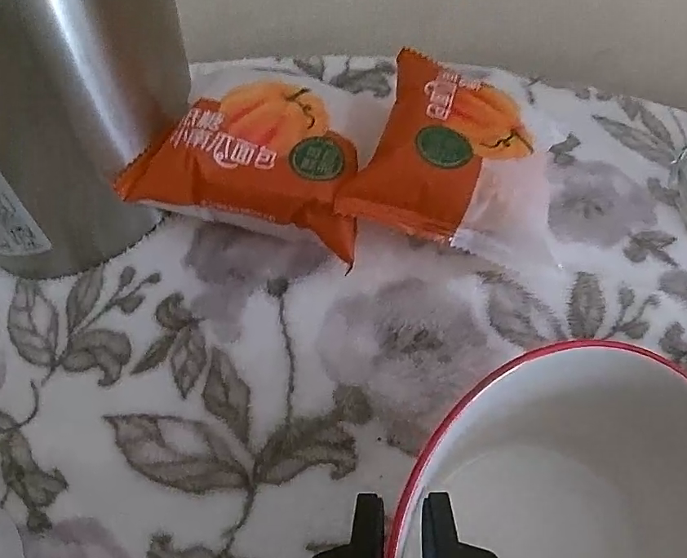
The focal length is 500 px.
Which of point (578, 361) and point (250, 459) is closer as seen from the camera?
point (578, 361)

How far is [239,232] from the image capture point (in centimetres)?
20.8

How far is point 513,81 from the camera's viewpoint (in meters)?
0.271

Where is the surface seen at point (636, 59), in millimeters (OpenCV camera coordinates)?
(199, -169, 290)

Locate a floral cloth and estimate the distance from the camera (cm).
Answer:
[252,390], 17.2 cm

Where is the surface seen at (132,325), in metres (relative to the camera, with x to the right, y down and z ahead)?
(-0.084, 0.015, 0.186)

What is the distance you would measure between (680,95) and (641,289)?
0.736 ft

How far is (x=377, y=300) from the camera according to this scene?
7.47 inches

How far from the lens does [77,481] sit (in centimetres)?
15.4

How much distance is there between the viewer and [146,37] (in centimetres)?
15.8

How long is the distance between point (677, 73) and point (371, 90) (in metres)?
0.237

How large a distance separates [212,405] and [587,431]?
0.126 m

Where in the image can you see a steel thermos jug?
(6, 23)

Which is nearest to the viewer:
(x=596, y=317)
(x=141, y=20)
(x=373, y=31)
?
(x=141, y=20)

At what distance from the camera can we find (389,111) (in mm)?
209

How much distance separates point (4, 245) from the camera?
17.7cm

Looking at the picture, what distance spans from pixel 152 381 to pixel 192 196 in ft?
0.229

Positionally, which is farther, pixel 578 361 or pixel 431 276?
pixel 431 276

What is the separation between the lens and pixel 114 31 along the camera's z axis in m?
0.142
